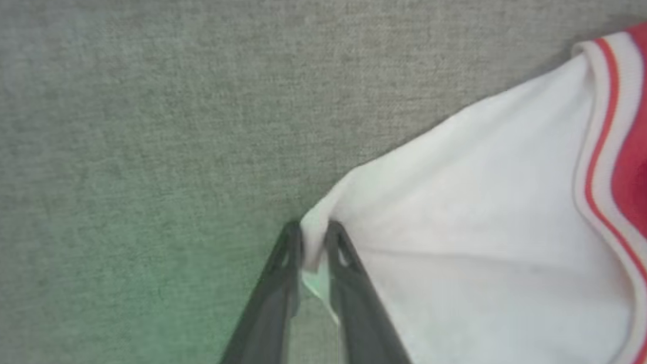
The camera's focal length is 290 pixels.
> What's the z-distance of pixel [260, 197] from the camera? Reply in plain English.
Estimated at 9.1cm.
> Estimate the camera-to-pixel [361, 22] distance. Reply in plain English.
Roughly 8.4cm from the viewpoint.
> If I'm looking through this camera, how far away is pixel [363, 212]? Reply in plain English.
Approximately 9.3cm.
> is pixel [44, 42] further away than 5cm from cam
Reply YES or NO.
YES
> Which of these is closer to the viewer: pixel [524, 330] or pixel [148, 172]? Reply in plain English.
The nearer one is pixel [148, 172].
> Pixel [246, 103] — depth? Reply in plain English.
8.4cm from the camera.
